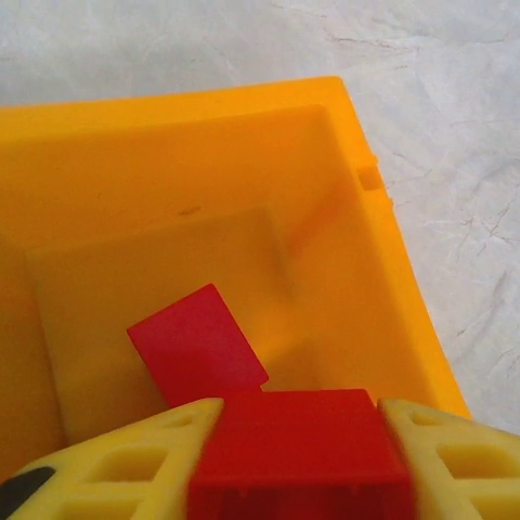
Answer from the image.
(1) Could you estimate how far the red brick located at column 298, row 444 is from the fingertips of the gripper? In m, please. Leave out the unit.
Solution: 0.022
